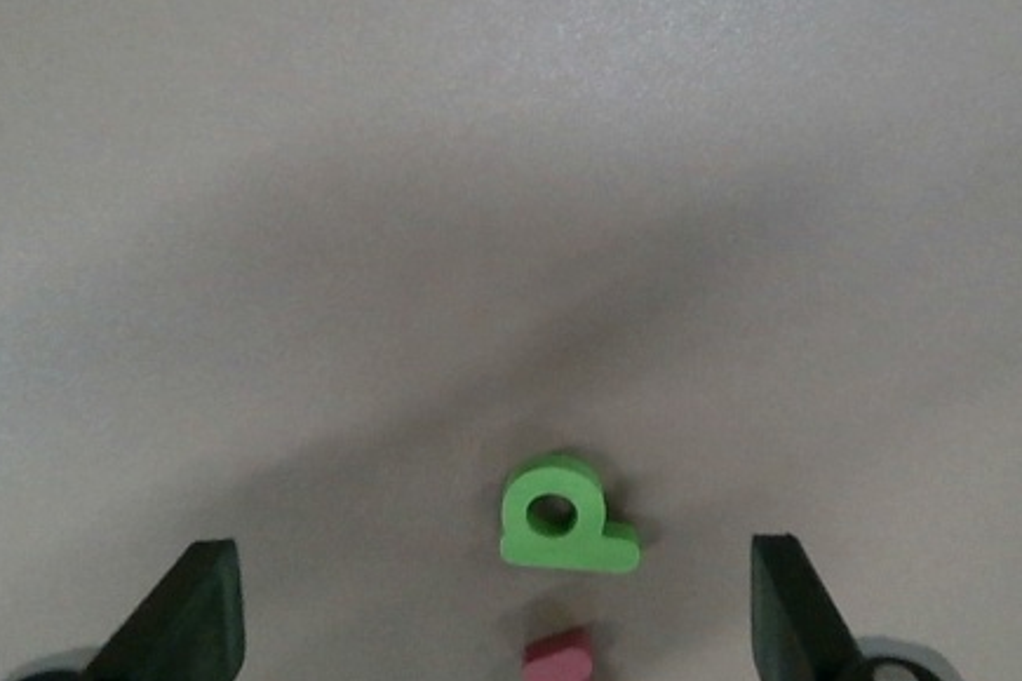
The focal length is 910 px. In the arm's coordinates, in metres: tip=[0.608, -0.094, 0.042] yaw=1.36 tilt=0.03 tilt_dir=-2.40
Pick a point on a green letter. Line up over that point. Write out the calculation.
Green letter: pixel (562, 515)
Spot straight below the gripper: (513, 466)
Error right in the image ≈ 0.011 m
Error up in the image ≈ -0.014 m
Image right, in the arm's axes = (cos(yaw), sin(yaw)) = (cos(1.36), sin(1.36)) = (0.209, 0.978)
Image up, in the arm's axes = (-sin(yaw), cos(yaw)) = (-0.978, 0.209)
Move = error right × image right + error up × image up = 0.011 × (0.209, 0.978) + (-0.014) × (-0.978, 0.209) = (0.016, 0.008) m
New position = tip + move = (0.608, -0.094) + (0.016, 0.008) = (0.624, -0.086) m
Distance to move = √(0.016² + 0.008²) = 0.018 m
Lined up before moving (within 0.02 m)? 0.018 < 0.02, so yes
